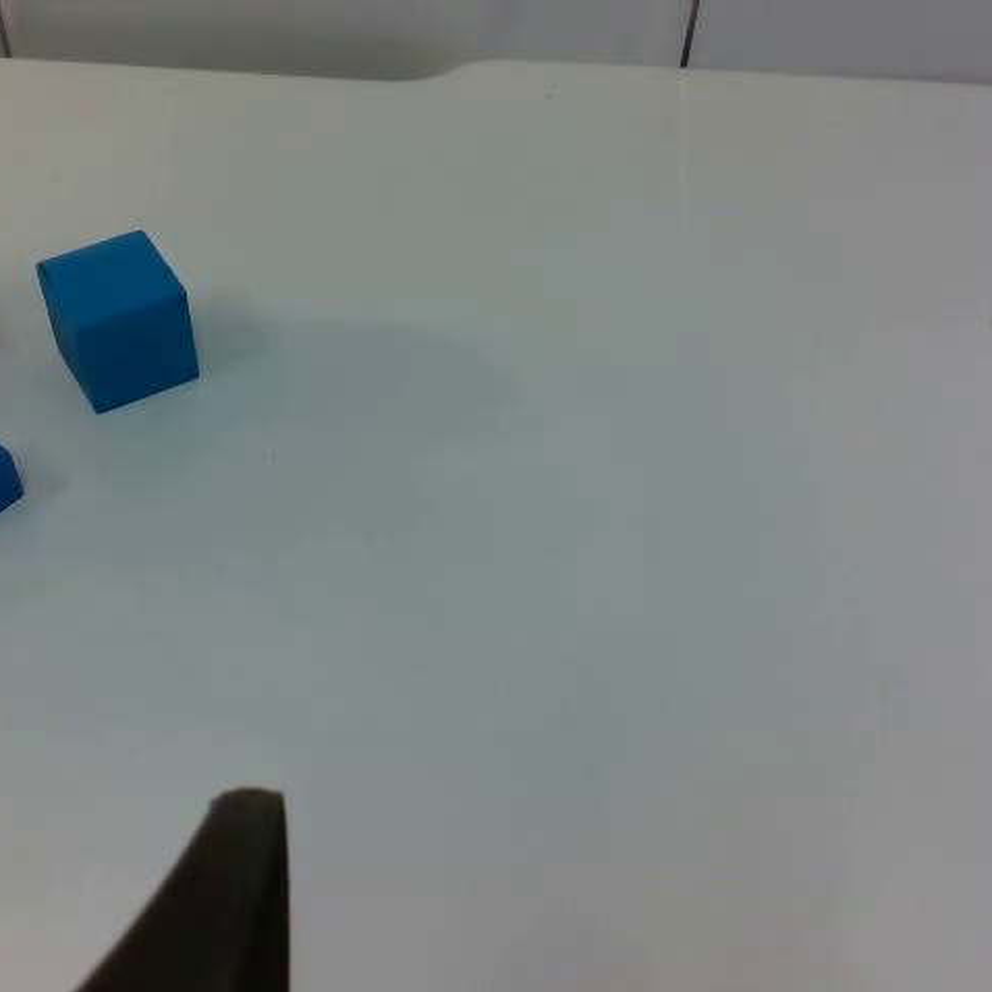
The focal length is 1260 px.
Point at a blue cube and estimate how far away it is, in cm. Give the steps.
Position in the image: (117, 301)
Edge pixels: (96, 243), (147, 395)
Size in the image = sqrt((147 - 96)**2 + (395 - 243)**2) = 160 px
Real size ~ 6.7 cm
Depth = focal length * real size / size in the image = 1260 * 6.7 / 160 = 52.8 cm
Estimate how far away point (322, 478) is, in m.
0.523
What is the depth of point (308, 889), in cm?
40.6
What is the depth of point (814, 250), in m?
0.615
